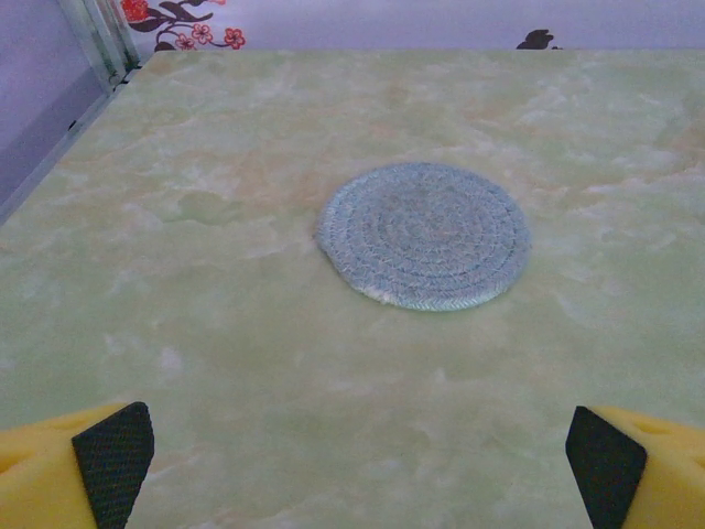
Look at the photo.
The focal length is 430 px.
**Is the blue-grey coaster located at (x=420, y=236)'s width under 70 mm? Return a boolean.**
False

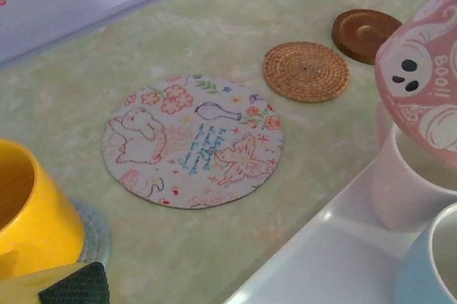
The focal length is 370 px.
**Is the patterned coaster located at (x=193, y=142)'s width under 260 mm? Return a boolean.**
True

